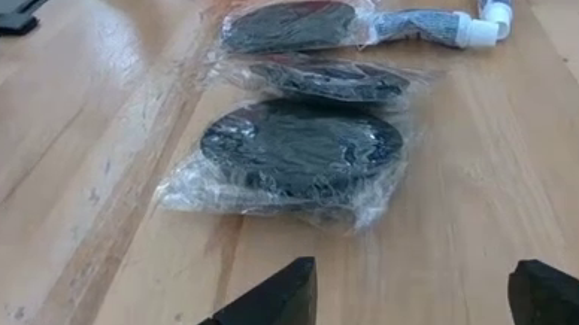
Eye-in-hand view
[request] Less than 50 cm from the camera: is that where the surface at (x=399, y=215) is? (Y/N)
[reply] Y.
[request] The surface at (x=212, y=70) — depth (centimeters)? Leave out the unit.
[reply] 34.5
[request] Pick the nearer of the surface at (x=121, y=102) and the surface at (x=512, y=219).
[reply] surface at (x=512, y=219)
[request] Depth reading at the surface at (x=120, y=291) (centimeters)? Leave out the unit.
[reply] 20.5
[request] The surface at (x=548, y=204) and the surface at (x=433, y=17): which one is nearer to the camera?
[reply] surface at (x=548, y=204)
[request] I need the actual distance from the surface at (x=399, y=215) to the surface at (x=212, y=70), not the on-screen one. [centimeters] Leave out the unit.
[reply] 18.4
